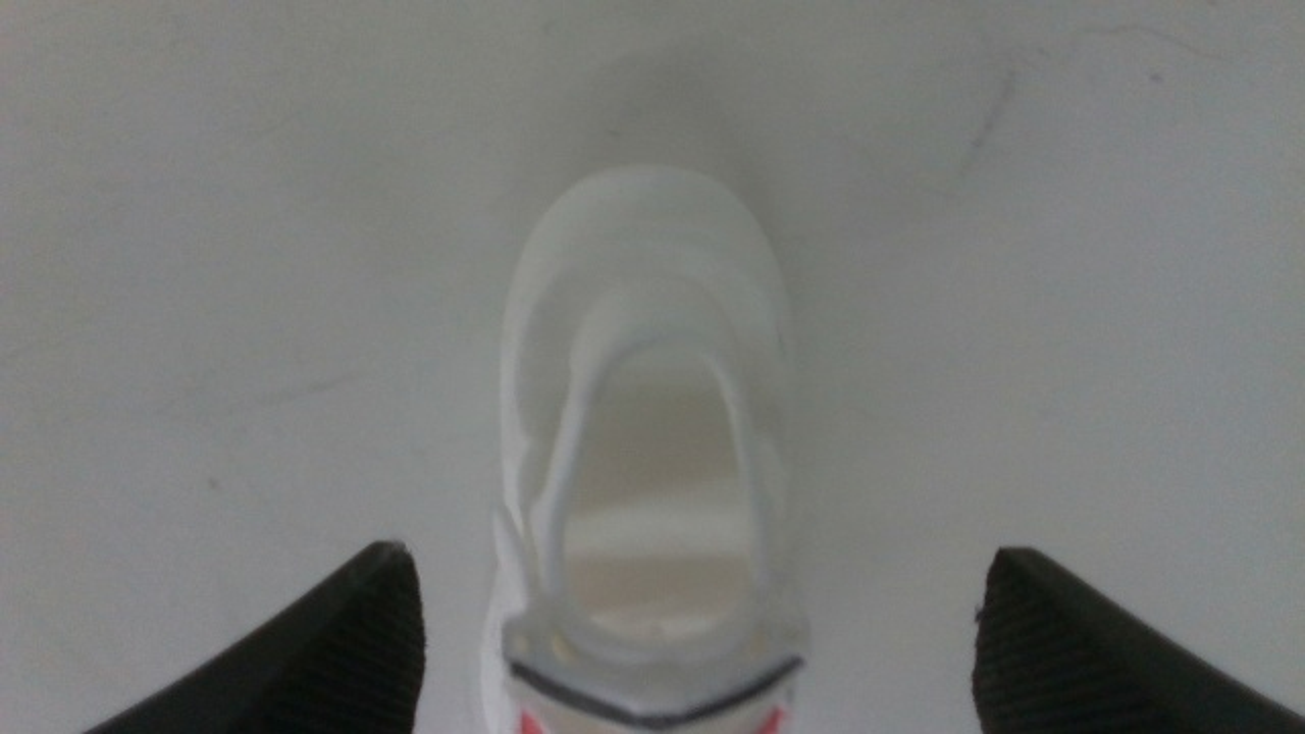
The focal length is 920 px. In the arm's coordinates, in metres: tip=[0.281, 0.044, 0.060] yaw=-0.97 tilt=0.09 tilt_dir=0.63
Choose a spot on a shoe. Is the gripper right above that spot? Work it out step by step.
Shoe: at (651, 441)
Going straight down, the gripper lands at: (692, 481)
Gap right in the image ≈ -0.007 m
Gap up in the image ≈ 0.007 m
Image right, in the arm's axes = (cos(yaw), sin(yaw)) = (cos(-0.97), sin(-0.97)) = (0.565, -0.825)
Image up, in the arm's axes = (-sin(yaw), cos(yaw)) = (0.825, 0.565)
Move = gap right × image right + gap up × image up = -0.007 × (0.565, -0.825) + 0.007 × (0.825, 0.565) = (0.002, 0.010) m
New position = tip + move = (0.281, 0.044) + (0.002, 0.010) = (0.283, 0.054) m
Distance to move = √(0.002² + 0.010²) = 0.010 m
Lined up (within 0.02 m)? 0.010 < 0.02, so yes
